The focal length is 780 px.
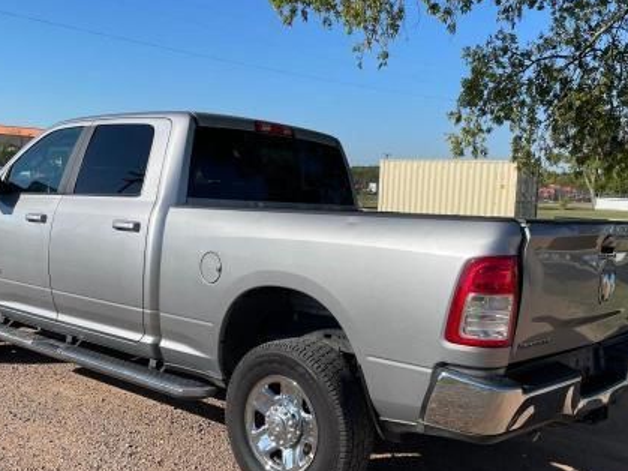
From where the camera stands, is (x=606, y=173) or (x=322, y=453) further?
(x=606, y=173)

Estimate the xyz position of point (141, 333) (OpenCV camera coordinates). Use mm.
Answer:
(-1038, 592, 4671)

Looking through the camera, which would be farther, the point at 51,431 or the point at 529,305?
the point at 51,431

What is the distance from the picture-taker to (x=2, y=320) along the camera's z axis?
6.06 meters

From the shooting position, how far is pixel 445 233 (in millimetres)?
3319

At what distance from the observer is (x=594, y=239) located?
12.3ft

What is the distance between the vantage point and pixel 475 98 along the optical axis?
1393cm

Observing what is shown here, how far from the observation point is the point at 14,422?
16.1 ft

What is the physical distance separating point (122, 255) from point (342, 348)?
163 centimetres

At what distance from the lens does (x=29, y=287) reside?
552 centimetres

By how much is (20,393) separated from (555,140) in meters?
11.0

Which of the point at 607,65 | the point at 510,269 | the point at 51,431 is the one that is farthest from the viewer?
the point at 607,65

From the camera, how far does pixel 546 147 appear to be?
14187mm

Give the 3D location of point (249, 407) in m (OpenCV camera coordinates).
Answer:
(-0.34, 0.90, 4.04)

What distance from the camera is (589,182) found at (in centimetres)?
1512

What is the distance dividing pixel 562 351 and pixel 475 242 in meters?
0.92

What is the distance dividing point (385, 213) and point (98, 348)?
100 inches

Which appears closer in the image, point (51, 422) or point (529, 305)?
point (529, 305)

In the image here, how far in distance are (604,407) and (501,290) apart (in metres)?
1.28

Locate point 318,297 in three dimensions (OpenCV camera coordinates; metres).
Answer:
(0.02, 0.30, 3.74)

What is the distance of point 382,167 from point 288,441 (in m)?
22.3

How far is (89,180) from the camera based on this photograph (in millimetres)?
5260

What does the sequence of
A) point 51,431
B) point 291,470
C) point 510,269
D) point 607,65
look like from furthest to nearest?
point 607,65 > point 51,431 > point 291,470 > point 510,269
